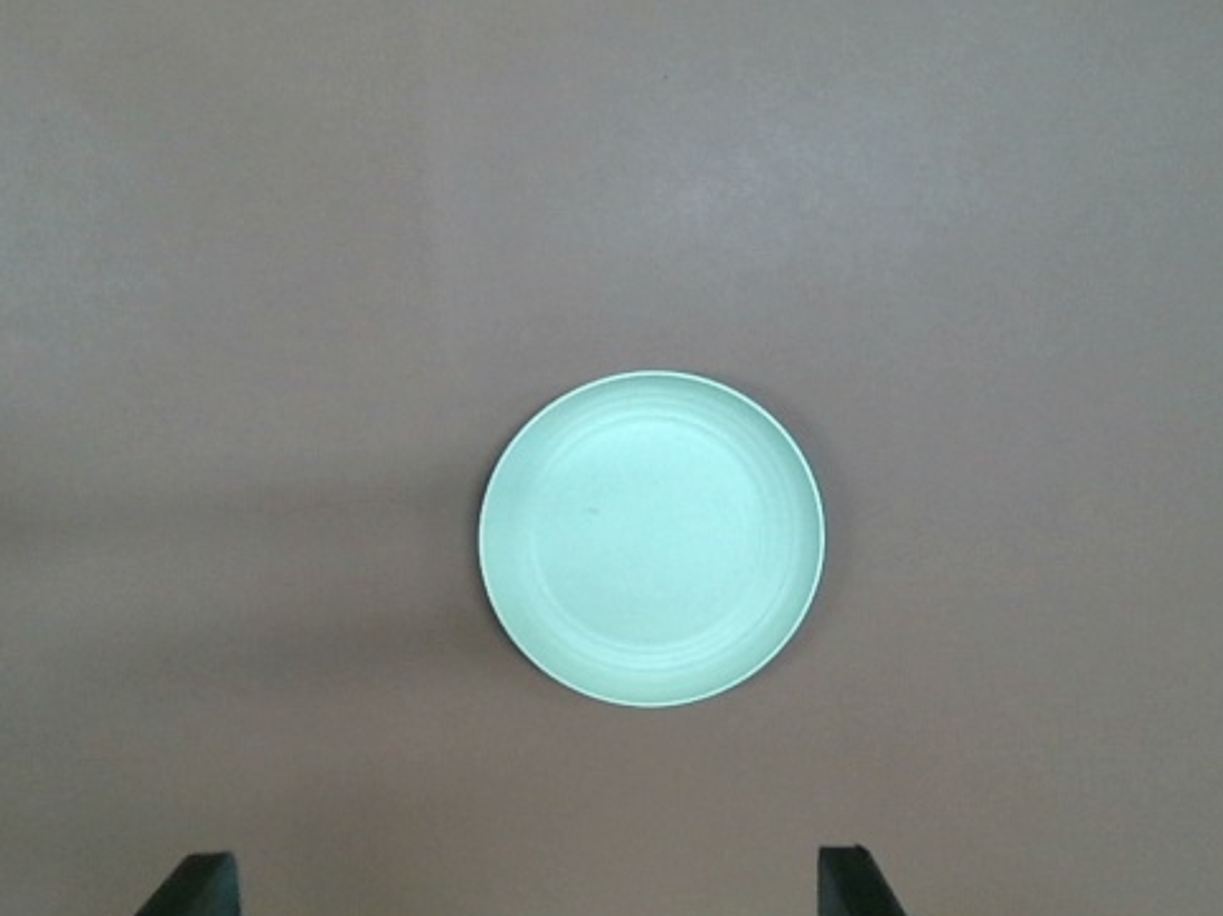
Input: How wide is the pale green plate, so I know how far to open the claw?
Output: It's about 22.7 cm across.
Input: Camera distance of the pale green plate?
Output: 66.0 cm, roughly.
